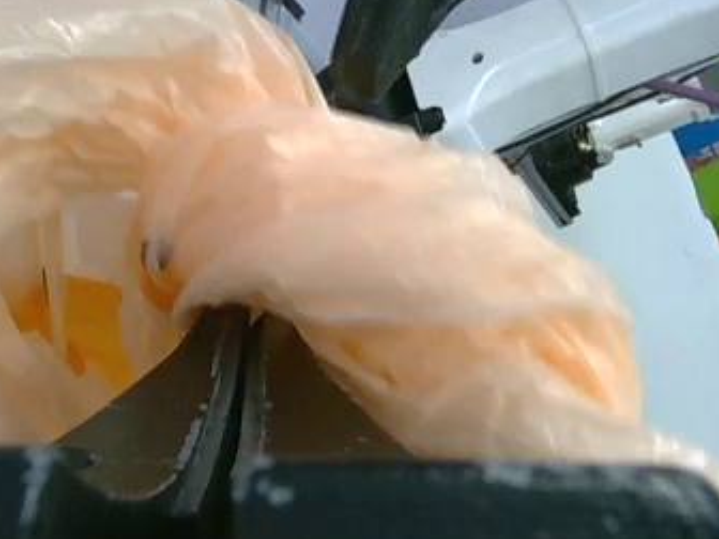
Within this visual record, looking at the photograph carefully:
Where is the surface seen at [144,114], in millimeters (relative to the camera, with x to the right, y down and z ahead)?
(-32, -23, 123)

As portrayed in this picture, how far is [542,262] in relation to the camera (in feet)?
0.36

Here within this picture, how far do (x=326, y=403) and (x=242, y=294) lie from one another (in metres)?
0.03

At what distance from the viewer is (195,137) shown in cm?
12.2

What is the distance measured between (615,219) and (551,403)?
2.60 m

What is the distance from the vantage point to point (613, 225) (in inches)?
101.59

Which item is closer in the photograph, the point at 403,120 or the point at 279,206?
the point at 279,206

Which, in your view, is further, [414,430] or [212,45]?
[212,45]

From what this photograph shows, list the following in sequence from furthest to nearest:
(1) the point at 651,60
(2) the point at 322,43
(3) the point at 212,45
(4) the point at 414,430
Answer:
(2) the point at 322,43
(1) the point at 651,60
(3) the point at 212,45
(4) the point at 414,430

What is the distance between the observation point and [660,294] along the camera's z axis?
2.46 metres

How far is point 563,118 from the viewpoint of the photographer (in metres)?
0.44

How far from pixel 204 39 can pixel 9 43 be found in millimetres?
28

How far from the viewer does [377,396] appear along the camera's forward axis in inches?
4.09

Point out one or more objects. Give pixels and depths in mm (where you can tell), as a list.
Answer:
- knot (317, 193): 112 mm
- film (234, 330)

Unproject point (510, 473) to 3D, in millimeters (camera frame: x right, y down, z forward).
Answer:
(6, 8, 34)

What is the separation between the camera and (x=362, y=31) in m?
0.13

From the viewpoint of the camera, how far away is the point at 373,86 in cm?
13.9

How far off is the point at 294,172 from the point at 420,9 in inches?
1.74
